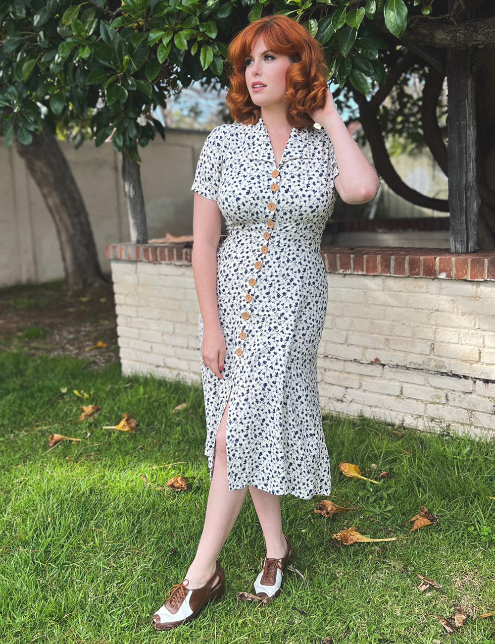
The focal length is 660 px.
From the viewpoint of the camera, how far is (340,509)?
9.11ft

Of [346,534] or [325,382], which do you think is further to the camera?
[325,382]

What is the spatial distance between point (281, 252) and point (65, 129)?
4.37m

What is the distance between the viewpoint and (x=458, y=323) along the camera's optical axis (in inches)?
126

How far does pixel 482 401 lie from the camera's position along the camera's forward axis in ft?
10.5

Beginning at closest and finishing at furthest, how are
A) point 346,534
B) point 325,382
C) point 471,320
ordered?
point 346,534, point 471,320, point 325,382

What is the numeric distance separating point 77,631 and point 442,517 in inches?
57.2

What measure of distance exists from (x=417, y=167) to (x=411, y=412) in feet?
32.1

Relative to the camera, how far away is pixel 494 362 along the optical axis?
3135 millimetres

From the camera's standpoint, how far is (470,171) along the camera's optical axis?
3.29 metres

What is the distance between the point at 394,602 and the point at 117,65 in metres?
2.68

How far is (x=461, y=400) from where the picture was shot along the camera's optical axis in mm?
3277

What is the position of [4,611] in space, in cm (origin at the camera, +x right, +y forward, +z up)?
(-82, 223, -98)

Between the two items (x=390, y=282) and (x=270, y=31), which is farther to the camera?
(x=390, y=282)

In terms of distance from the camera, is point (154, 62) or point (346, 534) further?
point (154, 62)

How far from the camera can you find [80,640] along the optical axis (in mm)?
2102

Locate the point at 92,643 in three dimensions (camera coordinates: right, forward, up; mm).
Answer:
(-490, 2084, -1014)

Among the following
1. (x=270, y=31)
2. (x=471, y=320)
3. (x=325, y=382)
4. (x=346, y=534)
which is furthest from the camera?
(x=325, y=382)

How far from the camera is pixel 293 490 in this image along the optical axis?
7.54ft

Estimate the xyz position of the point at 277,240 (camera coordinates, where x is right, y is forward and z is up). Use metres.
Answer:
(0.10, 2.20, 0.27)

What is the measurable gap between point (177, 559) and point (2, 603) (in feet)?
2.07

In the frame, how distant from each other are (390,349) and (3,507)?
203cm

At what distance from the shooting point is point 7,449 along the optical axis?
3553 mm
